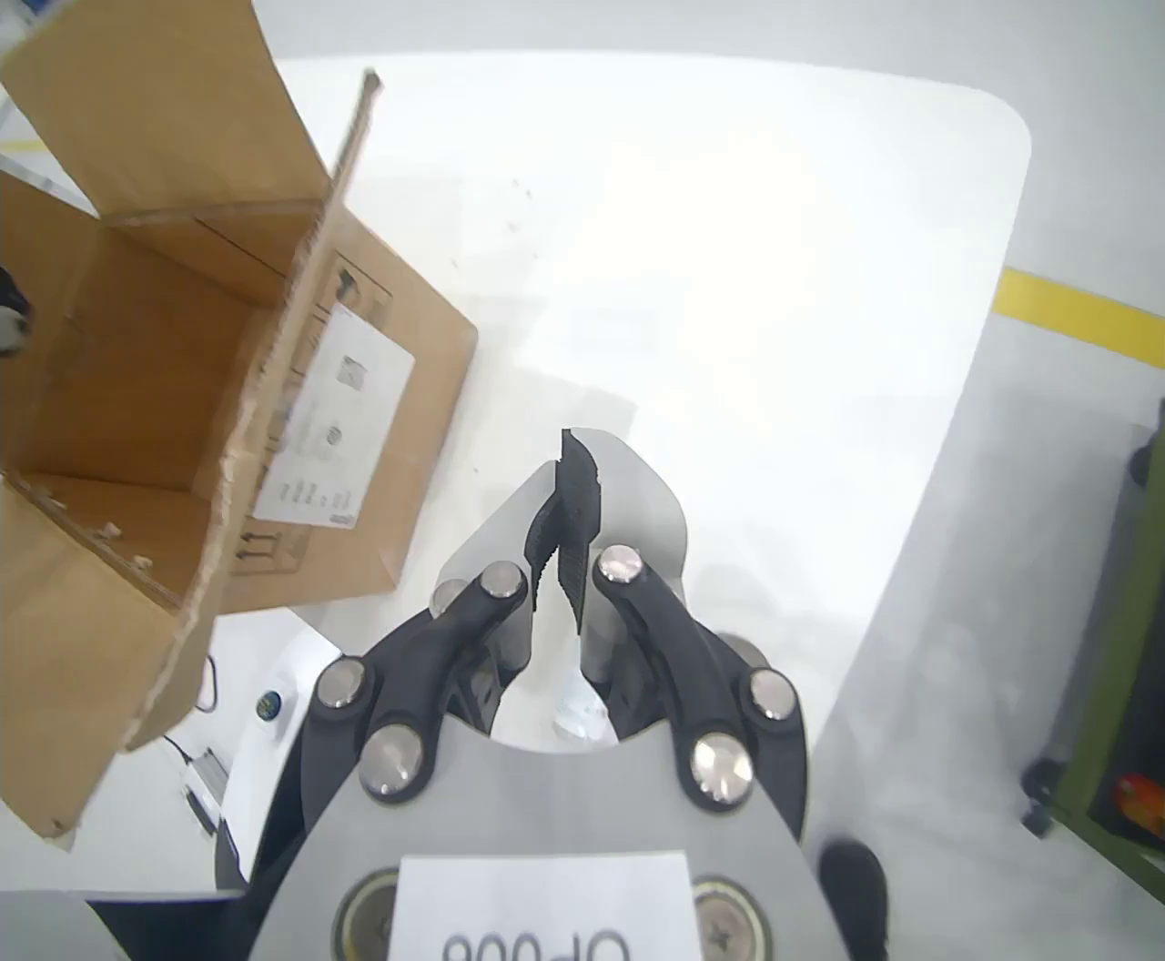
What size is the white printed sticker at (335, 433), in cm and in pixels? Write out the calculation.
Physical span ≈ 12.8 cm
Endpoints: (300, 525), (375, 328)
Apparent span = √((375 - 300)² + (525 - 328)²) = 211 px
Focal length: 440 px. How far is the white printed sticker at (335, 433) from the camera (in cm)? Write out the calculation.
Depth = focal length × physical span / apparent span = 440 × 12.8 / 211 = 26.7 cm
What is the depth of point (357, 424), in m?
0.280
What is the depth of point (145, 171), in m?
0.272
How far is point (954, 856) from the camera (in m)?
0.649
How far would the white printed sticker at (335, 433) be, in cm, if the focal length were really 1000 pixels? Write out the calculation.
Depth = focal length × physical span / apparent span = 1000 × 12.8 / 211 = 60.7 cm
